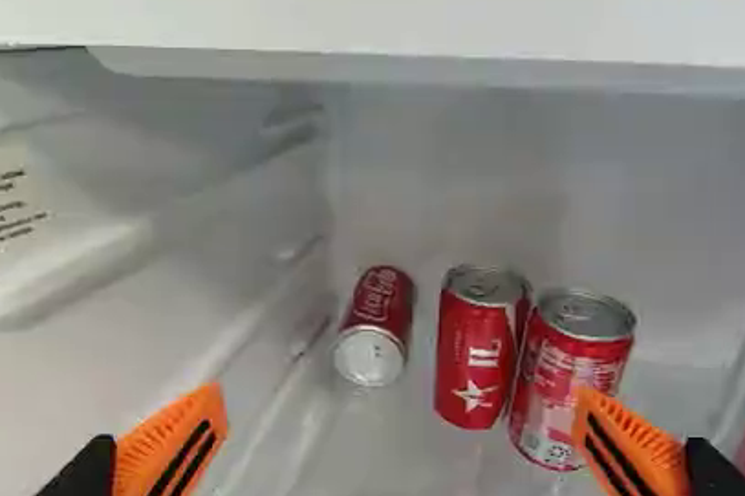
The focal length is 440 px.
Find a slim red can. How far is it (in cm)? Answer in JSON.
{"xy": [480, 345], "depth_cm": 26.2}
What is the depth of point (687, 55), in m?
0.08
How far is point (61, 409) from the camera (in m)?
0.15
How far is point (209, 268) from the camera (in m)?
0.23
